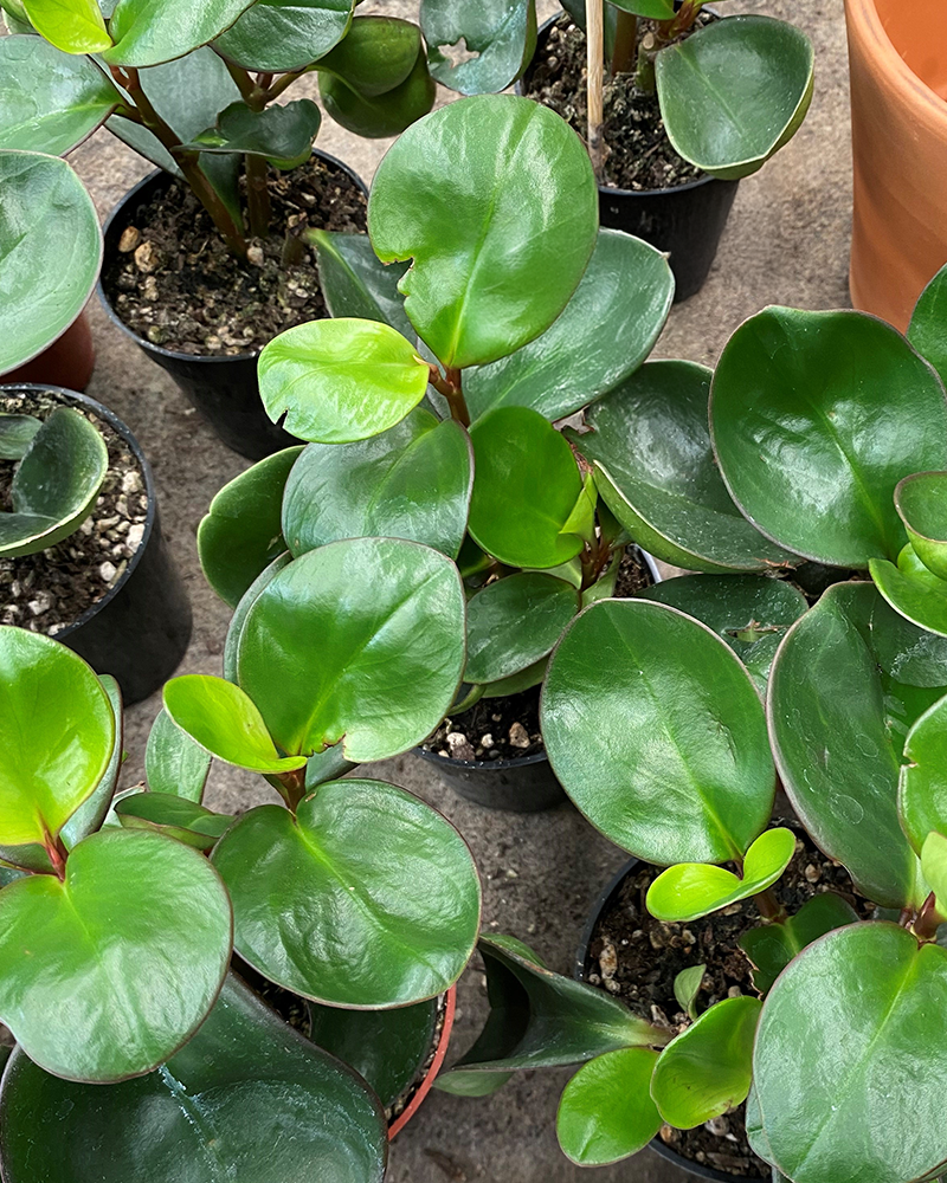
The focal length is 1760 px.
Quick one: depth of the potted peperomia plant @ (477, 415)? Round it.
55 centimeters.
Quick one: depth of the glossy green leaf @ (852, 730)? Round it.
48 centimeters.
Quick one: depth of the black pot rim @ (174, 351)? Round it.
74 centimeters.
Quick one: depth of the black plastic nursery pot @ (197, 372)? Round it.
74 centimeters.
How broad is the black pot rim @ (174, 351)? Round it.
11 centimeters.
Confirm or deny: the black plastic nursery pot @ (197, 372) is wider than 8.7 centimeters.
Yes.
